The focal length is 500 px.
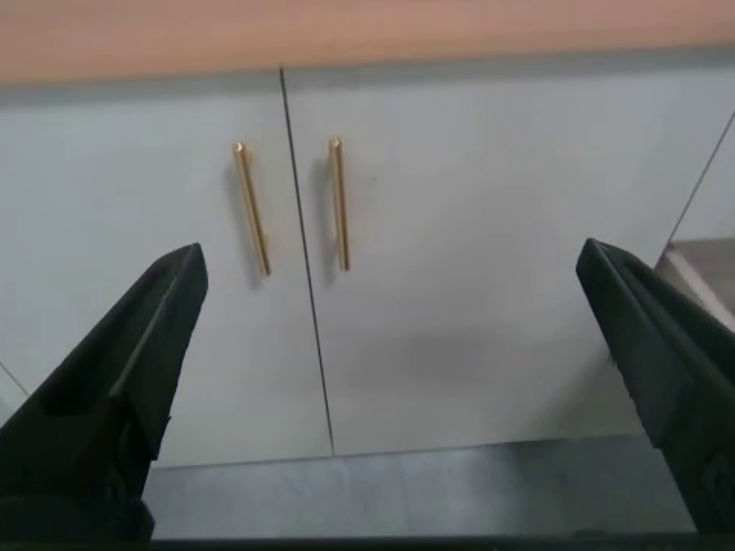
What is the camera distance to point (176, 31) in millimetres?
376

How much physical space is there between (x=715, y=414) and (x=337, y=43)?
1.143ft

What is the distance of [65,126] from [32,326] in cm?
26.6

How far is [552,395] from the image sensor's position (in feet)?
2.531

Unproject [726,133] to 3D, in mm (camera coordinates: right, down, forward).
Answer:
(336, -133, 473)

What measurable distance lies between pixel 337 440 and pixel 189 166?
526 mm

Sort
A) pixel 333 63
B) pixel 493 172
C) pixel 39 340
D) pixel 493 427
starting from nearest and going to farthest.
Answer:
pixel 333 63 → pixel 493 172 → pixel 39 340 → pixel 493 427

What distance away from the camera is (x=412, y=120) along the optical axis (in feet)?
1.395

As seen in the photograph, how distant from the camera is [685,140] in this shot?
472 millimetres

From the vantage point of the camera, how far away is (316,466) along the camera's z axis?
0.946 m

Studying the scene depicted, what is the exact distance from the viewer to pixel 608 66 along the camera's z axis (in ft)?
1.342

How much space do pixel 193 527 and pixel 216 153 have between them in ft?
2.388

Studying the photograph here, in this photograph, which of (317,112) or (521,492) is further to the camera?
(521,492)

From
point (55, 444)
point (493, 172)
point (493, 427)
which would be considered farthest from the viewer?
point (493, 427)

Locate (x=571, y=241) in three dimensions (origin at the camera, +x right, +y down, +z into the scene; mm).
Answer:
(221, -37, 547)

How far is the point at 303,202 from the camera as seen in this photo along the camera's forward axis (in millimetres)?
472

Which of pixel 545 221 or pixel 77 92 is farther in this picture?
pixel 545 221

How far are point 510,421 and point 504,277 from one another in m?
0.343

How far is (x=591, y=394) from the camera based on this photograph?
77.9cm

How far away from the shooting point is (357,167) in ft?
1.484

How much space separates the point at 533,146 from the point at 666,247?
0.783ft

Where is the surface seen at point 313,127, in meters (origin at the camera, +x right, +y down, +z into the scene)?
(-0.046, -0.123, 0.420)
